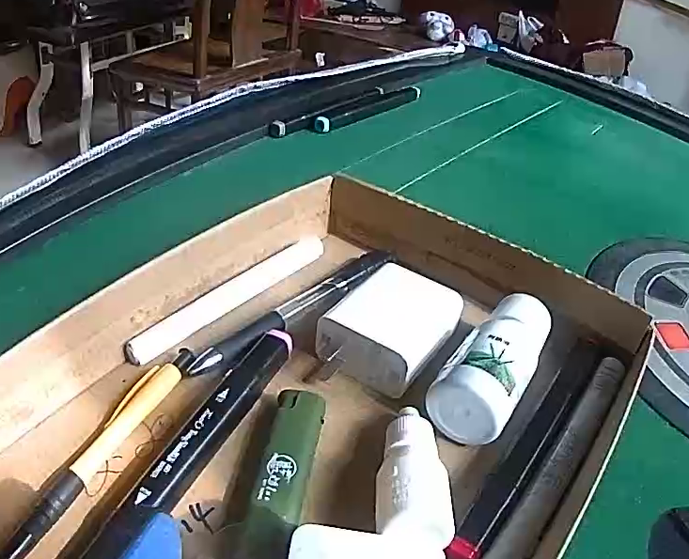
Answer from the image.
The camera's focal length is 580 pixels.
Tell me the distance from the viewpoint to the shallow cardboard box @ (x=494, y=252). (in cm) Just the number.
29.7
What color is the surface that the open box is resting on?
The box is resting on a green surface.
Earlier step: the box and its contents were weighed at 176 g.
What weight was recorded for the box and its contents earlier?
176 g
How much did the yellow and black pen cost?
I can't tell what the pen cost from a photo.
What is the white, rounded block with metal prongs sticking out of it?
It looks like a plug-in charger.
